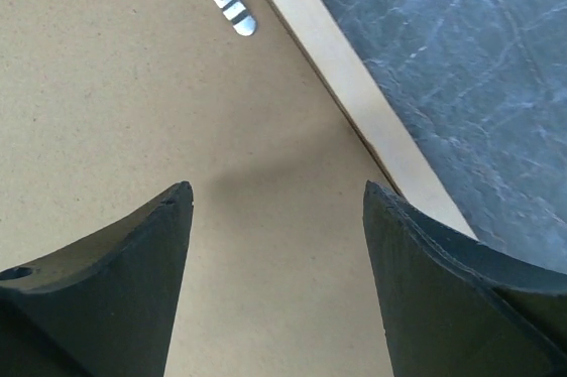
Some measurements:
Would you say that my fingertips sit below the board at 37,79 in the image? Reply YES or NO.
YES.
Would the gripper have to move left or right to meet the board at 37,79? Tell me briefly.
To reach the board at 37,79, the hand has to go left.
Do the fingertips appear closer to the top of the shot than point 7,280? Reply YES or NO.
YES.
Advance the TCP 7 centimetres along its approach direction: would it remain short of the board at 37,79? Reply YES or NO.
NO
